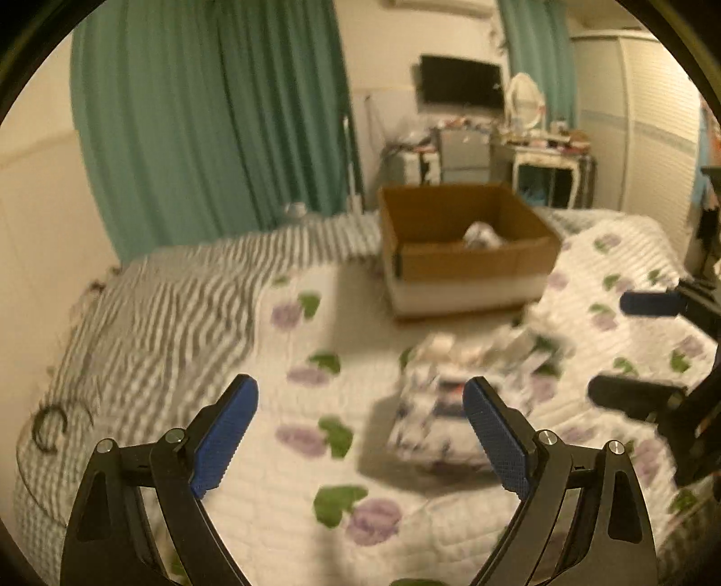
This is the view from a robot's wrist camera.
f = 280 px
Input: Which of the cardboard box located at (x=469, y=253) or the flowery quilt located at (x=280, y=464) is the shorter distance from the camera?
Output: flowery quilt
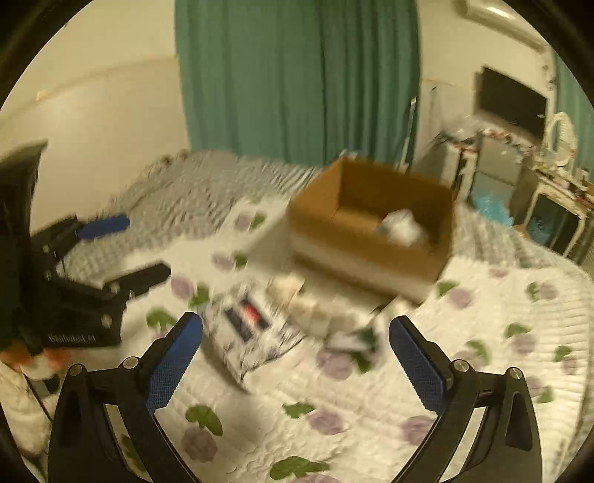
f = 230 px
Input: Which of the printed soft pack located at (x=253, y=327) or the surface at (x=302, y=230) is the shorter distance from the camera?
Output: printed soft pack located at (x=253, y=327)
